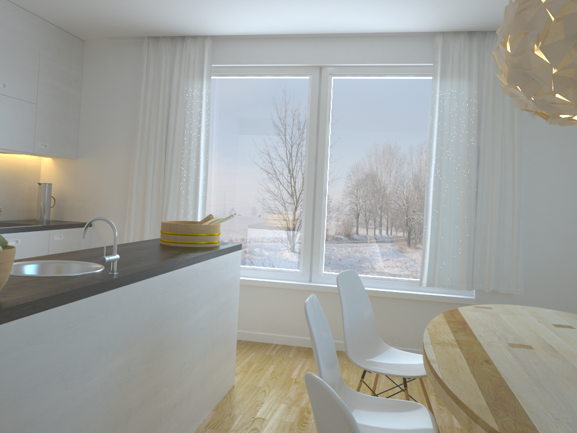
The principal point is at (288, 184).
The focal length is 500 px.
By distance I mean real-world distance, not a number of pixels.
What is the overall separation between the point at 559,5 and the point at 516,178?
2.54 m

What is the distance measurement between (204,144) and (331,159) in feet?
3.79

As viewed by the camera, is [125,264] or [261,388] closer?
[125,264]

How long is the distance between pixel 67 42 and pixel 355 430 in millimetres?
4638

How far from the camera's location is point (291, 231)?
14.7 feet

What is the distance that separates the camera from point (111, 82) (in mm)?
4774

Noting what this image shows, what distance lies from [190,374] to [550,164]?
317 cm

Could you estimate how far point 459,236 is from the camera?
3.99m

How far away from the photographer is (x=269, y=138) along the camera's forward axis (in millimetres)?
4543

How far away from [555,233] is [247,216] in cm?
256

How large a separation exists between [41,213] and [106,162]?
2.43 feet

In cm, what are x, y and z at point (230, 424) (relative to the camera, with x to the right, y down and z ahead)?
(-32, 133, 278)

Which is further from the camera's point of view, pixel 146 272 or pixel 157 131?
pixel 157 131

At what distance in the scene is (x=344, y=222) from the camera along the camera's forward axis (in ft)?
14.4

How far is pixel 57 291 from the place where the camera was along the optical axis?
5.05 feet

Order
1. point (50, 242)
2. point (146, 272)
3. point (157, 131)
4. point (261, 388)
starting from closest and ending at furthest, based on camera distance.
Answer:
point (146, 272)
point (261, 388)
point (50, 242)
point (157, 131)

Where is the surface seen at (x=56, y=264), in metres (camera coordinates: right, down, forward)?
(-1.00, 0.34, 2.15)

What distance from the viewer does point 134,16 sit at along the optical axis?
13.5ft

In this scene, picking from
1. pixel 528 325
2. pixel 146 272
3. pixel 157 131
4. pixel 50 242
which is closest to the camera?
pixel 146 272

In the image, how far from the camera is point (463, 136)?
4.05m

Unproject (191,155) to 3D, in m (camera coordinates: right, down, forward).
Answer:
(-0.87, -0.27, 4.49)

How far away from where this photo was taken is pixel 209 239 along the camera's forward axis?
10.1ft

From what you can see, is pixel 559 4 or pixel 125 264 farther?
pixel 125 264
